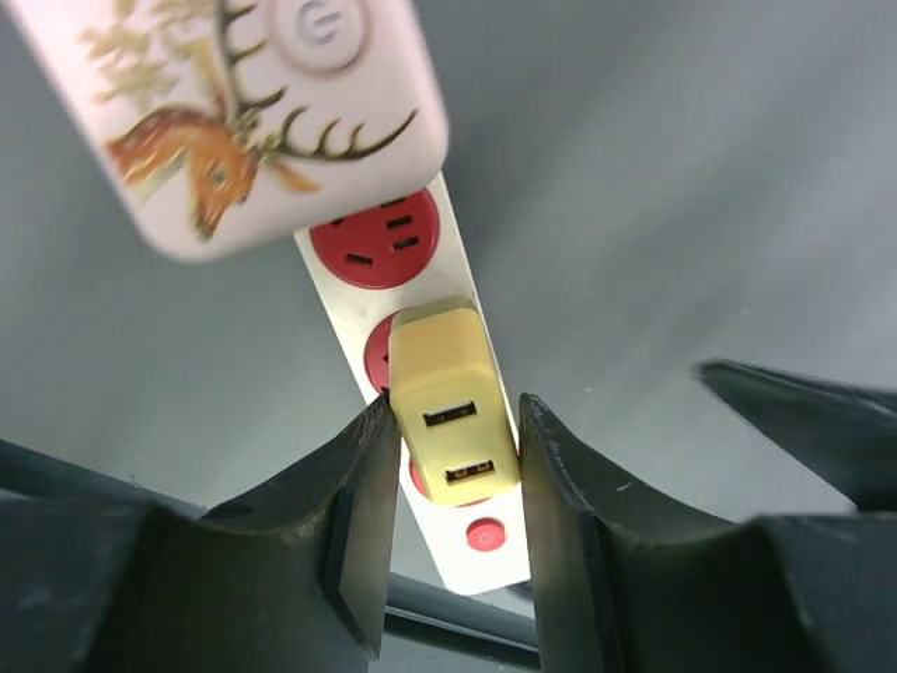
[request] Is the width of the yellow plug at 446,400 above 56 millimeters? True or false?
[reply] False
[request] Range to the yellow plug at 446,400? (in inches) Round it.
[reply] Roughly 5 inches
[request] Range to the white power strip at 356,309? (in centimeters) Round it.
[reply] Roughly 16 centimeters
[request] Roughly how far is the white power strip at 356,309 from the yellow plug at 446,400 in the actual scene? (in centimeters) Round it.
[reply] Roughly 5 centimeters
